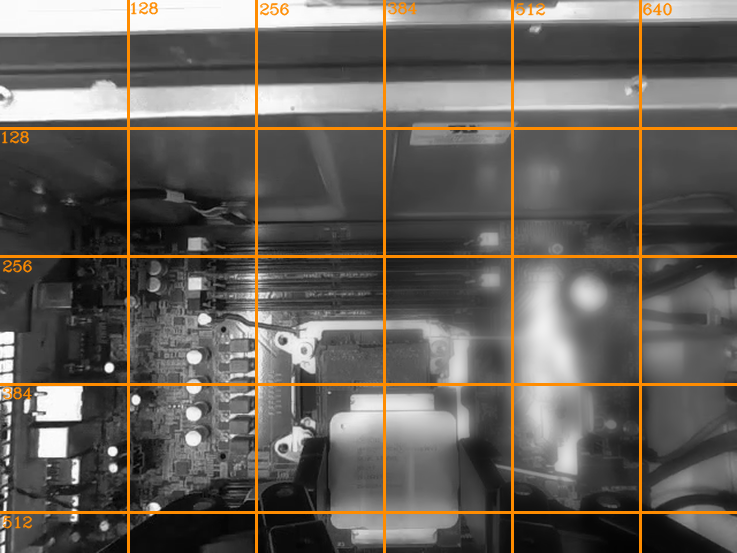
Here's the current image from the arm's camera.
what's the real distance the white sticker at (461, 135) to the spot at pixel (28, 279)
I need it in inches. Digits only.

7.4

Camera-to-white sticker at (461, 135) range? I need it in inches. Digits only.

5.5

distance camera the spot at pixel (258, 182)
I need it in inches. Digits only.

7.3

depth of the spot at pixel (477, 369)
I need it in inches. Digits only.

9.4

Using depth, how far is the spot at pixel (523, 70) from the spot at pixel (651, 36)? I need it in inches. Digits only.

1.1

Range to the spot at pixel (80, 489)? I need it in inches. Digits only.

8.9

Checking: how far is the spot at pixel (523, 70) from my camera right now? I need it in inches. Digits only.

3.8

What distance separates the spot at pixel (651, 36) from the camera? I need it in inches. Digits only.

3.8

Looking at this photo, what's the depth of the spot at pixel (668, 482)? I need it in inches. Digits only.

9.7

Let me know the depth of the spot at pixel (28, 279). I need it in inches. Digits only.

7.6

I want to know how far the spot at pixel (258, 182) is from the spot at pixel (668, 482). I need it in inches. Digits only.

10.4

